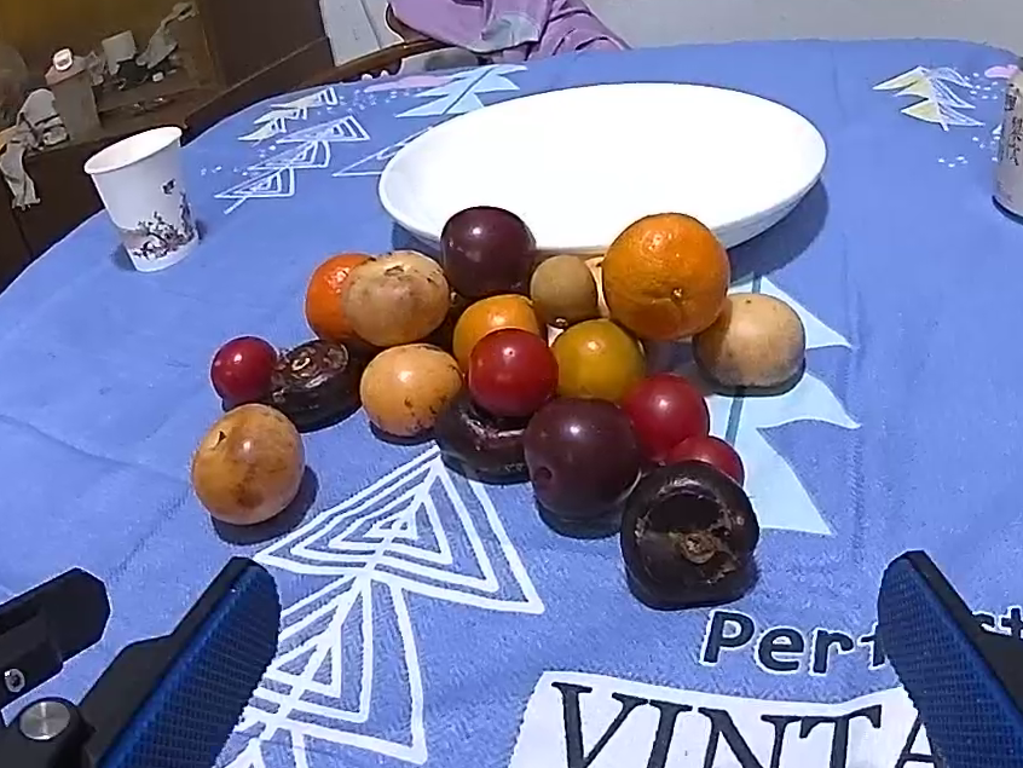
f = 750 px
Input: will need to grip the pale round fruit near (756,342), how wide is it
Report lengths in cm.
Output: About 4.3 cm across.
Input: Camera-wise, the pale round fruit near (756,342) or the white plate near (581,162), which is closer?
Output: Looks like the pale round fruit.
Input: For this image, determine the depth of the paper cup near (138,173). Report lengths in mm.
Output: It's 412 mm away.
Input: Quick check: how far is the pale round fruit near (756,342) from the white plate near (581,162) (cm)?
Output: Around 24.5 cm, point to point.
